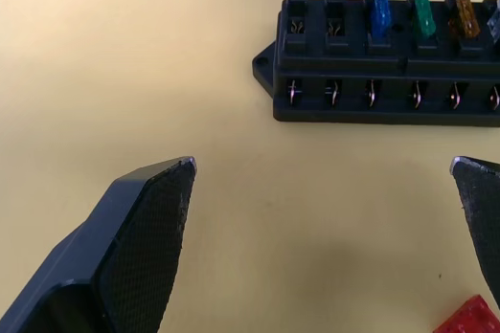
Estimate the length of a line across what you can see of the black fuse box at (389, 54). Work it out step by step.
Actual span ~ 5.1 cm
Opposite edges: (387, 122), (391, 0)
Span in the image = sqrt((391 - 387)**2 + (122 - 0)**2) = 122 px
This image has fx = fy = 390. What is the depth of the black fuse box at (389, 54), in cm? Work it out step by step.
Depth = focal length * actual span / span in the image = 390 * 5.1 / 122 = 16.3 cm
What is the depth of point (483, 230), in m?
0.089
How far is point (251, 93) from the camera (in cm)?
17.4
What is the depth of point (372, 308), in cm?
11.9
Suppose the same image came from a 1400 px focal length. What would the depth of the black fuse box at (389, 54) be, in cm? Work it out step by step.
Depth = focal length * actual span / span in the image = 1400 * 5.1 / 122 = 58.5 cm
